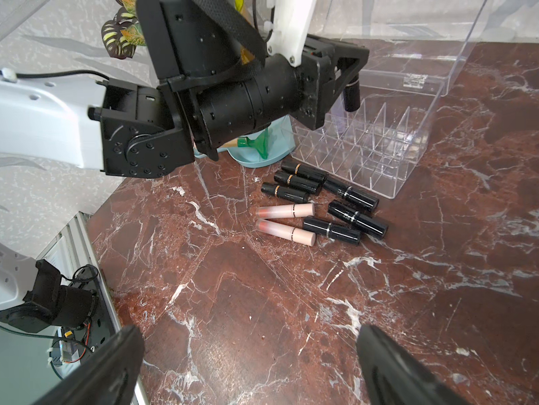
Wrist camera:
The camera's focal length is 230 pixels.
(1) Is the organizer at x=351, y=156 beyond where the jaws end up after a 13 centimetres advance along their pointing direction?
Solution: Yes.
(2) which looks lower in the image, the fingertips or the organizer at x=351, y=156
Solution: In the image, the fingertips appear lower than the organizer at x=351, y=156.
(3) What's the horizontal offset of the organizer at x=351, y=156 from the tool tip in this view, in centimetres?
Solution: That's 16.0 centimetres right.
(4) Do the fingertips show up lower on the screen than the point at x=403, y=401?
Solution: No.
